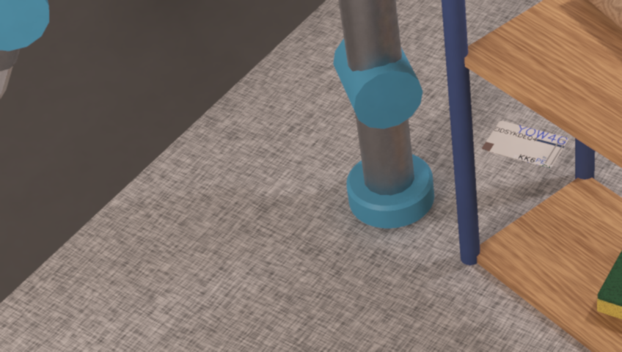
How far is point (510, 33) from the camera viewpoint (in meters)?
1.30

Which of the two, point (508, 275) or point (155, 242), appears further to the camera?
point (155, 242)

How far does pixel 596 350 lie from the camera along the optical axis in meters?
1.36

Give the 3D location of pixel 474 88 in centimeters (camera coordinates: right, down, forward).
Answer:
(19.7, -10.6, 168.3)

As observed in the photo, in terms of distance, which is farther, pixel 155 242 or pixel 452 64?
pixel 155 242

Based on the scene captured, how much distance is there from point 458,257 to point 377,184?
118 millimetres

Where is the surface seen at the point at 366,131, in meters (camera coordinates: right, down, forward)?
(0.058, -0.047, 1.462)

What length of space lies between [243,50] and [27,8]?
1.64m

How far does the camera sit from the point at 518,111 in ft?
5.39

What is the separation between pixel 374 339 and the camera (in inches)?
55.77

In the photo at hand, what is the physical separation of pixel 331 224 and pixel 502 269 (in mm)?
205

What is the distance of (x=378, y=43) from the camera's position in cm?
137.6

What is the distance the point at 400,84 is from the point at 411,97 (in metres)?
0.02

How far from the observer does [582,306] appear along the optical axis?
1.40 metres

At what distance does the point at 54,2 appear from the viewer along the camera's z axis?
3.05m

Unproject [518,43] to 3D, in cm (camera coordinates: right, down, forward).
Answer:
(19.2, -12.3, 129.2)

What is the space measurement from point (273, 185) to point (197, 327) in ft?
0.72

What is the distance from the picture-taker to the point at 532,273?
4.728 feet

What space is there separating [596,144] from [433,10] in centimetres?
65.7

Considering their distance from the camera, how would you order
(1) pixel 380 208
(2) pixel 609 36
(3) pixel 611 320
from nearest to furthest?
(2) pixel 609 36, (3) pixel 611 320, (1) pixel 380 208

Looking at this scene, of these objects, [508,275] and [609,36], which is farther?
[508,275]

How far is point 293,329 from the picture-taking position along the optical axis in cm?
144.0

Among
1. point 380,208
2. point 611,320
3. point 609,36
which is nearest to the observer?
point 609,36
